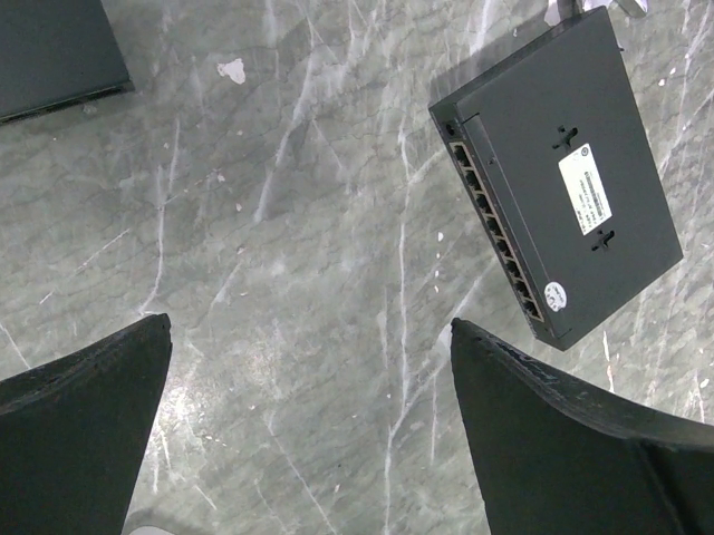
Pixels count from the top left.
the black box at 541,130 grasp width: 0.102 meters.
the black box at 541,130 distance from lens: 0.244 meters.
